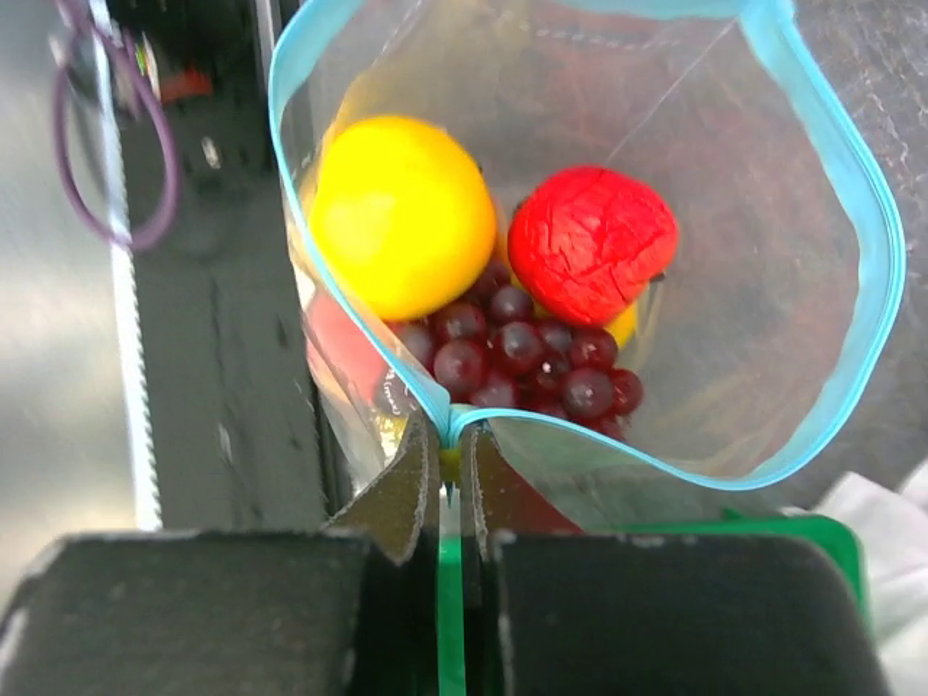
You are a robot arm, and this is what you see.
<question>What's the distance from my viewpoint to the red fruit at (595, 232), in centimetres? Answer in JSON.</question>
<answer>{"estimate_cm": 21.9}</answer>
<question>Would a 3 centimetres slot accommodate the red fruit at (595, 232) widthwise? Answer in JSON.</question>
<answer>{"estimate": false}</answer>
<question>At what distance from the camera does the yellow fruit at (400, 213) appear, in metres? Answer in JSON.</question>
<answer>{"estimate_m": 0.204}</answer>
